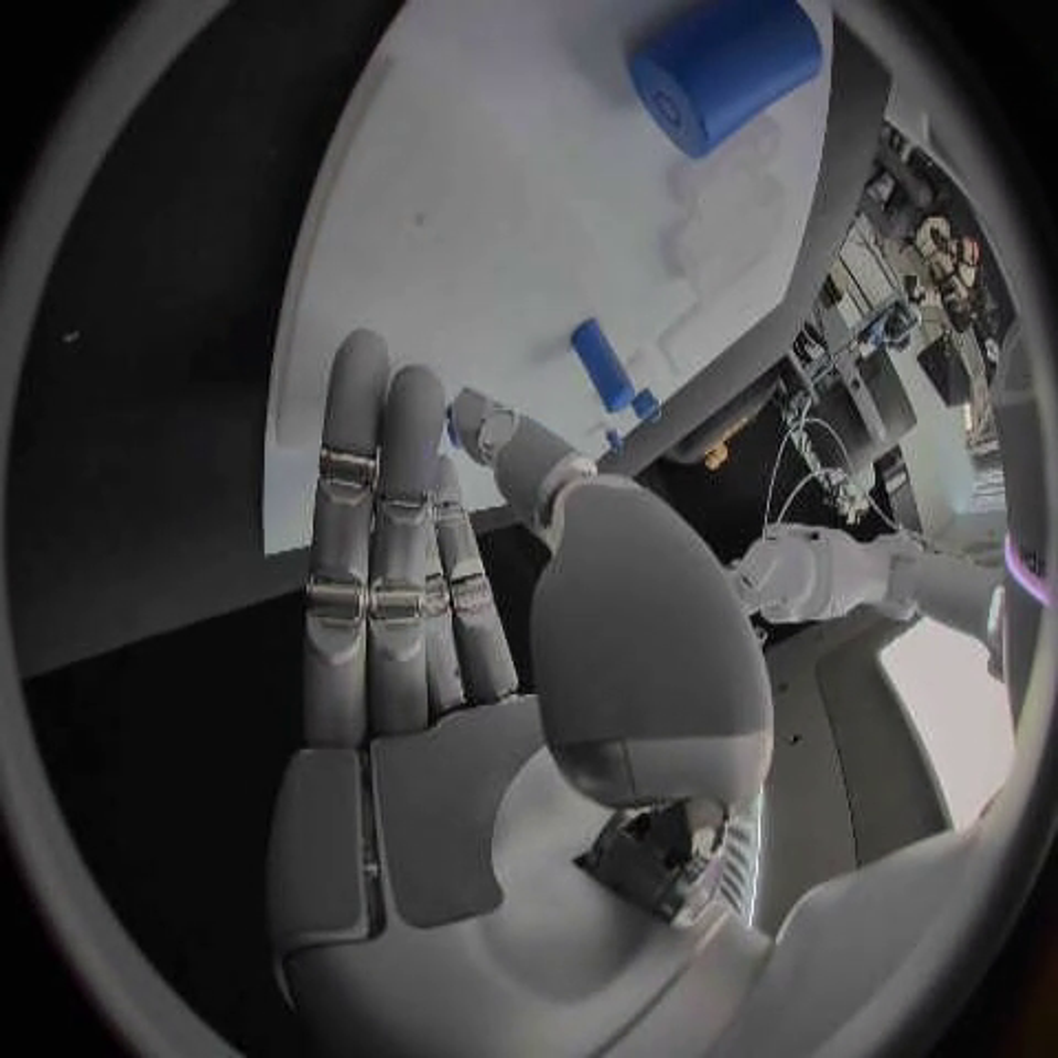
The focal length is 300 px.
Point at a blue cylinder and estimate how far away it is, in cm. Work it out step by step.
Location: (594, 347)
Opposite edges: (582, 325), (625, 407)
Span in pixels = sqrt((625 - 582)^2 + (407 - 325)^2) = 93 px
True span ≈ 3.8 cm
Depth = focal length * true span / span in pixels = 300 * 3.8 / 93 = 12.3 cm
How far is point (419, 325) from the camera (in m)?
0.091
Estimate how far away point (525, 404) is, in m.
0.179
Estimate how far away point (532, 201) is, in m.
0.071
